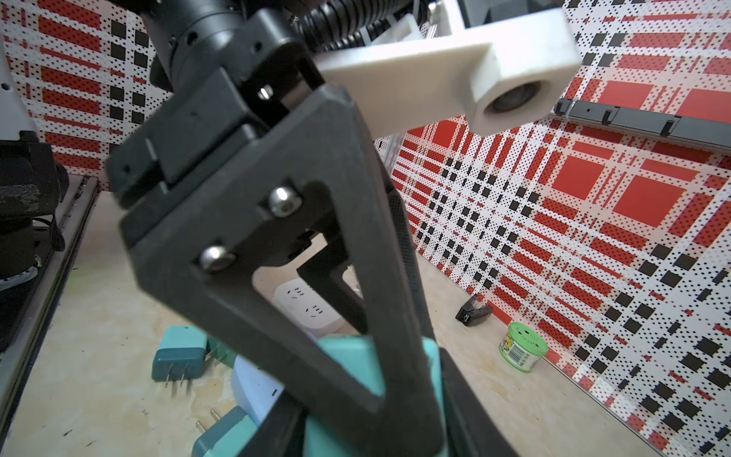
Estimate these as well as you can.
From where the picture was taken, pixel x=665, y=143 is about 18 inches away.
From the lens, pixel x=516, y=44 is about 3 inches away.
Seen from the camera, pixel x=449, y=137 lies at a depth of 30 inches.
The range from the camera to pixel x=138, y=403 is 9 inches.
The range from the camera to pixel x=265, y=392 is 10 inches.
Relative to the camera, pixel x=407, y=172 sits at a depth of 35 inches.
